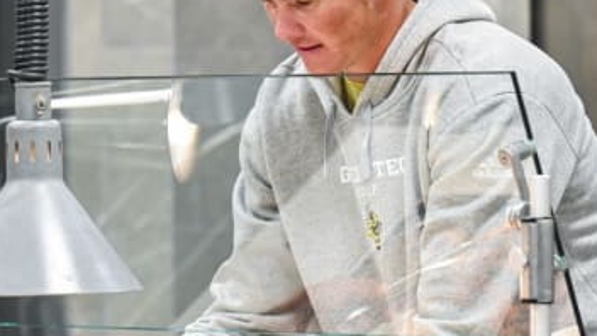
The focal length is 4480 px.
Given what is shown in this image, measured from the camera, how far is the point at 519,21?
10.3 metres

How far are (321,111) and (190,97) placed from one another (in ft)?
0.62

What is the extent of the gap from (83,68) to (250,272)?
4789 mm

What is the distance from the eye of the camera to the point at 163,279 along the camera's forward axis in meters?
5.50

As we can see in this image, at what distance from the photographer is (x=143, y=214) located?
5465 millimetres

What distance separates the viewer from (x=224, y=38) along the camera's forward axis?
34.5 ft

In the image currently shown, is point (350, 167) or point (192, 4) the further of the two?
point (192, 4)

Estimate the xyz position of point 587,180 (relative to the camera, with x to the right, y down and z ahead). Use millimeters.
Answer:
(396, 17, 6129)

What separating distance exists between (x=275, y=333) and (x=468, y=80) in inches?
25.6

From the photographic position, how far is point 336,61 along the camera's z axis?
21.2 ft

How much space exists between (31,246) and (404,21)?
1.16 metres

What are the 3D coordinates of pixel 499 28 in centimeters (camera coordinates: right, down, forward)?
(28, -20, 634)

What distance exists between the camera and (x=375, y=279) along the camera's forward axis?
524 centimetres

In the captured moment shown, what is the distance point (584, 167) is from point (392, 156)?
1005 mm

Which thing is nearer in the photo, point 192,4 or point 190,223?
point 190,223

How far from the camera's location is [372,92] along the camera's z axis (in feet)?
17.1

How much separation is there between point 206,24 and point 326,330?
5074 millimetres

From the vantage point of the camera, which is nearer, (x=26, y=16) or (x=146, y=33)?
(x=26, y=16)

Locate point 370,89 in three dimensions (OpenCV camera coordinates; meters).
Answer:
(0.08, -0.09, 5.21)

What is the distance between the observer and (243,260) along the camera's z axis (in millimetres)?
5659

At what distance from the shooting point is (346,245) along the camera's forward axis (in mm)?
5335
